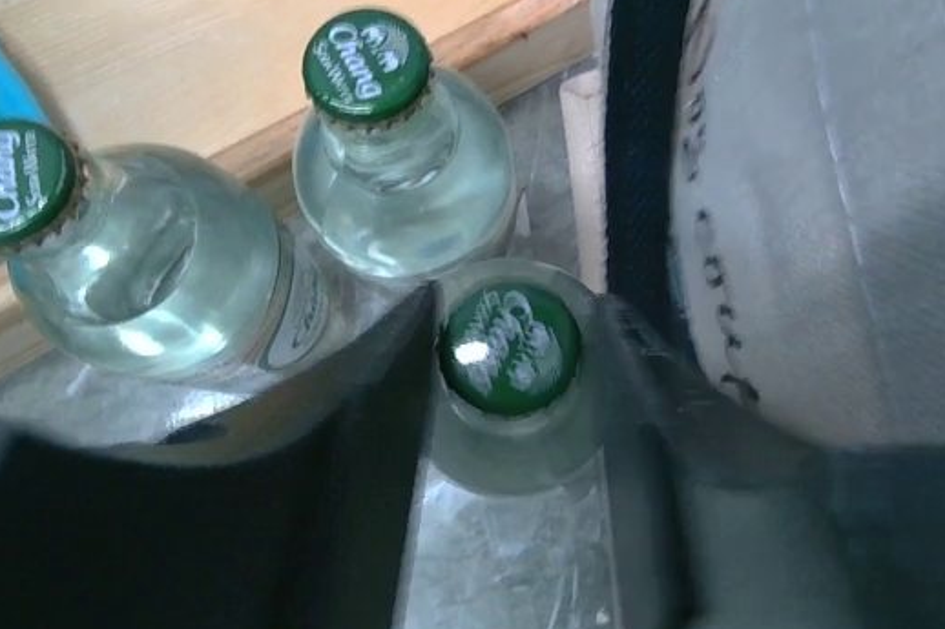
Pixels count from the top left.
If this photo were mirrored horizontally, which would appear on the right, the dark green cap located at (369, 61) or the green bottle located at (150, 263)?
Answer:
the green bottle
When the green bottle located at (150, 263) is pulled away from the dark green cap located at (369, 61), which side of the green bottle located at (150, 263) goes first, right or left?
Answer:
left
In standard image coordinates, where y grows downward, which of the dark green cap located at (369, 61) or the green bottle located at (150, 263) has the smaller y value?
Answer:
the dark green cap
